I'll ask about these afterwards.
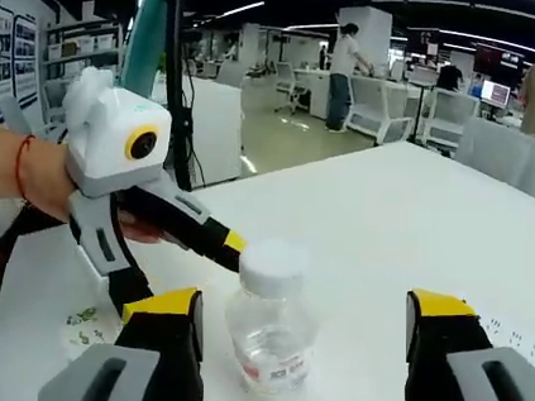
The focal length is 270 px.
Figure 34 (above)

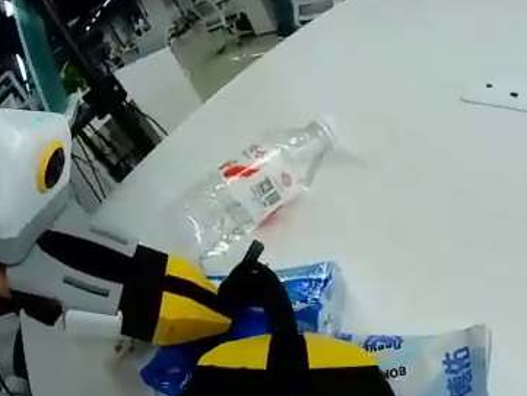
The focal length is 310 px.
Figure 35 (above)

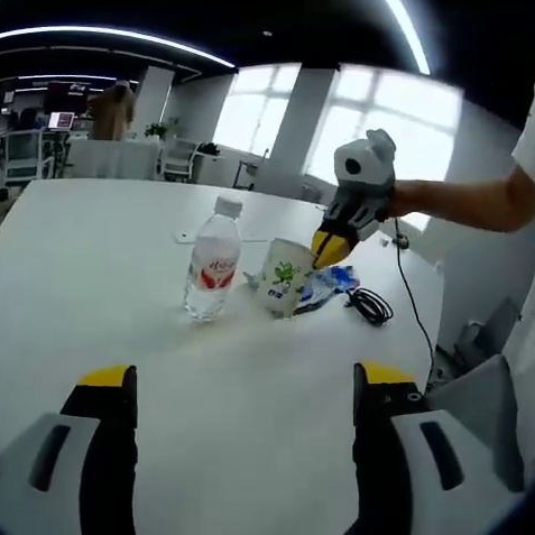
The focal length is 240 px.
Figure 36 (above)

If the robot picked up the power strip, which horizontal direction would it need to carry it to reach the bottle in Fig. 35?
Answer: Left.
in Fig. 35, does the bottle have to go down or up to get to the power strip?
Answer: Up.
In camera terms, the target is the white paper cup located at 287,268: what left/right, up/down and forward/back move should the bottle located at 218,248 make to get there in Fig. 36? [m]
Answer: Right: 0.082 m, then down: 0.024 m, then back: 0.002 m.
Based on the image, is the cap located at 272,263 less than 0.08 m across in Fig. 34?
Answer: Yes.
